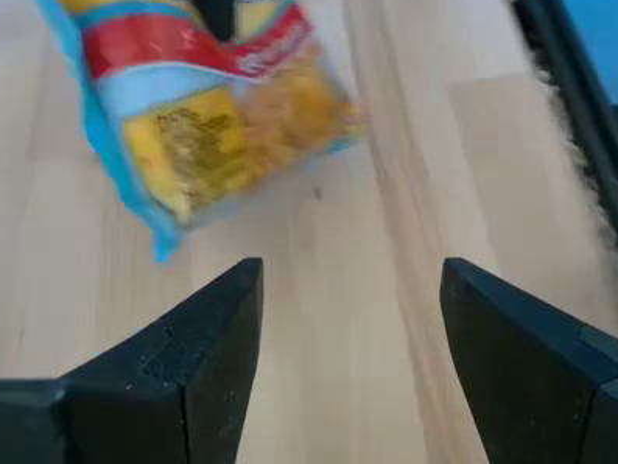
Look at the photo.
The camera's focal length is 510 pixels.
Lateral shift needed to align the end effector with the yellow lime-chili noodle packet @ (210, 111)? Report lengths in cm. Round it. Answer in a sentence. The lateral shift required before the jaws line up with the yellow lime-chili noodle packet @ (210, 111) is 4 cm to the left.
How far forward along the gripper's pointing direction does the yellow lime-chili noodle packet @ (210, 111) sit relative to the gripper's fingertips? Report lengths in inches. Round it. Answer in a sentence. In the gripper's forward direction, the gap from the tips to the yellow lime-chili noodle packet @ (210, 111) measures 3 in.
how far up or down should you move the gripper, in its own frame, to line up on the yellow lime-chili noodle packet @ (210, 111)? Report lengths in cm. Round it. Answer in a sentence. The gripper's vertical error to the yellow lime-chili noodle packet @ (210, 111), expressed in its own frame, is 2 cm up.
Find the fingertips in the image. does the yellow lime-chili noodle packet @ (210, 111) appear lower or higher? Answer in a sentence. In the image, the yellow lime-chili noodle packet @ (210, 111) appears higher than the fingertips.
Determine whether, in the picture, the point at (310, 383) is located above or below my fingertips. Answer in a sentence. In the picture, the point at (310, 383) is below the fingertips.
